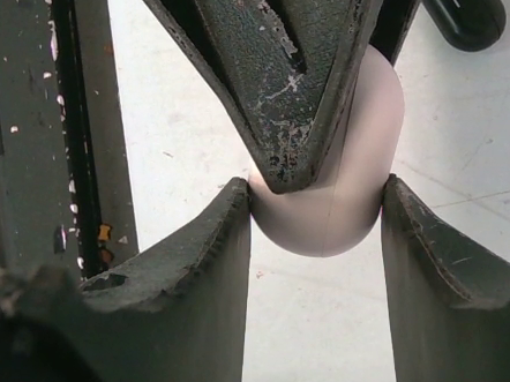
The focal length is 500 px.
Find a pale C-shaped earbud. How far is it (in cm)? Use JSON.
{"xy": [314, 221], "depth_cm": 13.7}
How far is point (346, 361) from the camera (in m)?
0.305
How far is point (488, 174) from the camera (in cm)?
31.0
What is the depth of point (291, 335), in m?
0.305
